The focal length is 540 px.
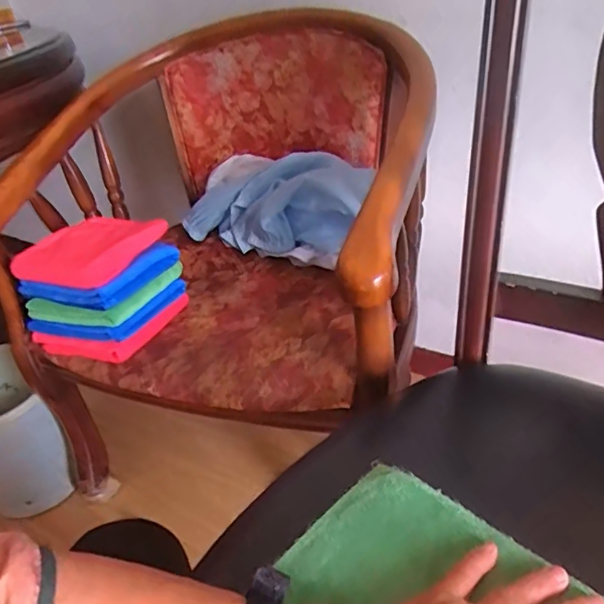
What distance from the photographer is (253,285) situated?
94.5 centimetres

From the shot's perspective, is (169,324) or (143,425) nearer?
(169,324)

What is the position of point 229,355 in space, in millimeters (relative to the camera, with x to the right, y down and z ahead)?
(-101, 74, 753)

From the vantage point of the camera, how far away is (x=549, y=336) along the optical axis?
105.6 cm

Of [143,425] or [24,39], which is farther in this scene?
[24,39]

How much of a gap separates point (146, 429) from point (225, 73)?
781mm

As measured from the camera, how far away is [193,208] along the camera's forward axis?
3.397 ft

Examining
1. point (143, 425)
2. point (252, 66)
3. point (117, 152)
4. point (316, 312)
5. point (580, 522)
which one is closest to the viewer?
point (580, 522)

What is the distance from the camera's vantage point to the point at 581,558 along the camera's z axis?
630mm

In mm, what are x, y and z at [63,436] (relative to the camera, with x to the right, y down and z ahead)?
(-467, 262, 1060)

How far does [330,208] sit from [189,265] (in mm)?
303

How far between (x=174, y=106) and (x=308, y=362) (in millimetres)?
592

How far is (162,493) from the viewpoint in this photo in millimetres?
1232

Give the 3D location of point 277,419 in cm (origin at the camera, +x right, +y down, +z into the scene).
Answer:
(-3.2, 15.2, 69.9)

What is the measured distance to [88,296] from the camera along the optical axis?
0.73 meters

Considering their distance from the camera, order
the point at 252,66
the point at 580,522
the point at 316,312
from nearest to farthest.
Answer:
the point at 580,522
the point at 316,312
the point at 252,66

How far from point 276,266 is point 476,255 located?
50.7 centimetres

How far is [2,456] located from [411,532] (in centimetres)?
95.2

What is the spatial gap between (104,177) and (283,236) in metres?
0.37

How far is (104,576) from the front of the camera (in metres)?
0.28

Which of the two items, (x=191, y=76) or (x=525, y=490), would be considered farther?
(x=191, y=76)

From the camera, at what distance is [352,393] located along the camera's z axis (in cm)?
66.5

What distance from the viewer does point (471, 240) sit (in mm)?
533
